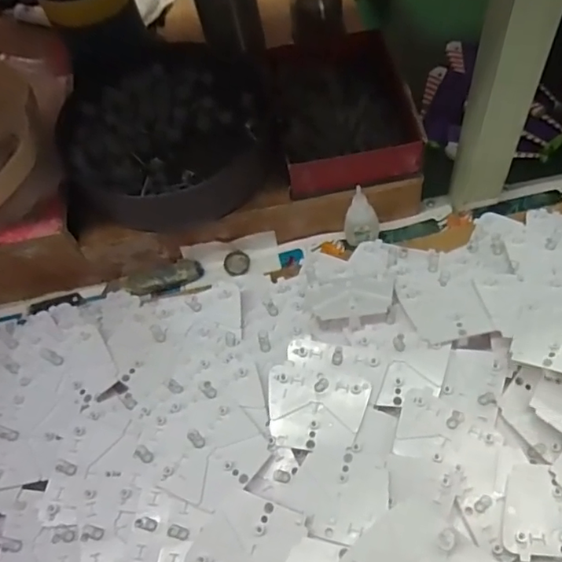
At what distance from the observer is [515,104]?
43.9cm

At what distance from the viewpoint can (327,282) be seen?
498 mm

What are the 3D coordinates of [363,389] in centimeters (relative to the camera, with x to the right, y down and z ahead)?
(7.0, 9.1, 43.2)

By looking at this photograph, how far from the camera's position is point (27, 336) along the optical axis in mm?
516

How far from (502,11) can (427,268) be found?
217mm

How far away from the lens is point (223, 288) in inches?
20.03

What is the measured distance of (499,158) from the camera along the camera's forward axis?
1.593 ft

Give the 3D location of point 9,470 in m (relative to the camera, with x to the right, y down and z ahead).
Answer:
(-0.214, 0.153, 0.439)

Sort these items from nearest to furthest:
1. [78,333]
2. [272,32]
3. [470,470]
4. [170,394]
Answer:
[470,470] < [170,394] < [78,333] < [272,32]

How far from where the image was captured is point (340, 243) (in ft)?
1.887

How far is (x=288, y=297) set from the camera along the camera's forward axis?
0.503m

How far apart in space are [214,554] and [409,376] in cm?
20.2

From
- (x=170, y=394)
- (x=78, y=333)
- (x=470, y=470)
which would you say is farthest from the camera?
(x=78, y=333)

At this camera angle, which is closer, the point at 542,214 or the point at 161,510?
the point at 161,510

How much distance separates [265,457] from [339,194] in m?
0.275

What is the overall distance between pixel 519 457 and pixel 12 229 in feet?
1.584

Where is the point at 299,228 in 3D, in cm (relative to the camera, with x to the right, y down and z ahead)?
(2.3, -5.4, 57.5)

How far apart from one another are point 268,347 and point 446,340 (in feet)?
0.504

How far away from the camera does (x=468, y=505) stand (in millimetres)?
377

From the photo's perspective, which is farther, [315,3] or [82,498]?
[315,3]

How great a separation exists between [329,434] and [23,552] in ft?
0.803

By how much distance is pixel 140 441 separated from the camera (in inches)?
17.07

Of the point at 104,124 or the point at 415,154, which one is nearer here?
the point at 415,154
